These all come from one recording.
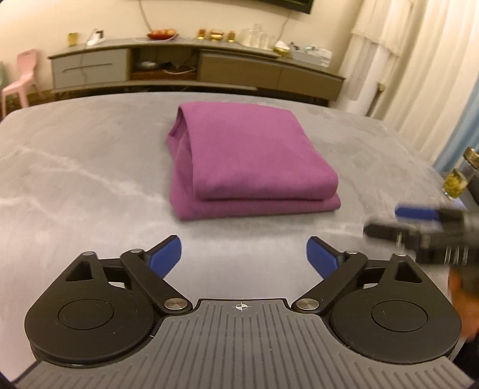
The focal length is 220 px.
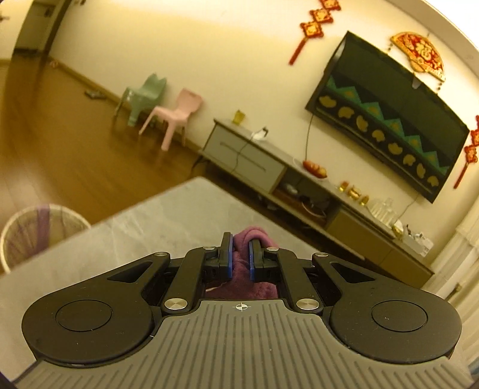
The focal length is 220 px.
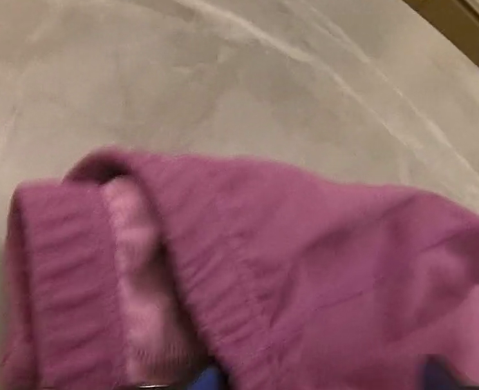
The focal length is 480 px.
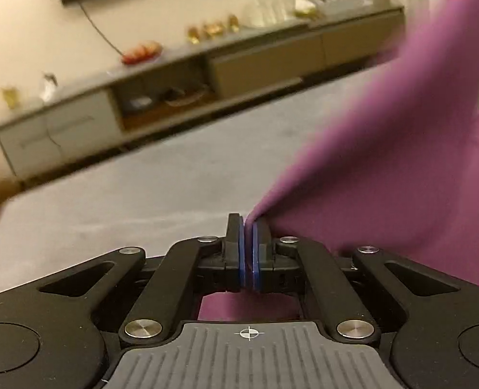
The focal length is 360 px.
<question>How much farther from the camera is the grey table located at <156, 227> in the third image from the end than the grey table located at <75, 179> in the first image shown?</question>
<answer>129 mm</answer>
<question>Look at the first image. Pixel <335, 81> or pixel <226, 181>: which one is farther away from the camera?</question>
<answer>pixel <335, 81></answer>
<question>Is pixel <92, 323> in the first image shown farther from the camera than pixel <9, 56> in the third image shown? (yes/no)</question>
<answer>no</answer>
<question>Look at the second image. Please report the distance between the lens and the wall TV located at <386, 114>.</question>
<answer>1480 mm</answer>
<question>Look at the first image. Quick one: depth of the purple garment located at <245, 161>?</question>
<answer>271 mm</answer>
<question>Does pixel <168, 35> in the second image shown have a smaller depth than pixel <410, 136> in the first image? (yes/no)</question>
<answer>no</answer>
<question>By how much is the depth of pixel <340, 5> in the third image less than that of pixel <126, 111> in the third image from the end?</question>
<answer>1693 mm</answer>
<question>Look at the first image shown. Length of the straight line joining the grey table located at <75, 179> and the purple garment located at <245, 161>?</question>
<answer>237 mm</answer>
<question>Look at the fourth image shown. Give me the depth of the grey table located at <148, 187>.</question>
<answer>530 mm</answer>
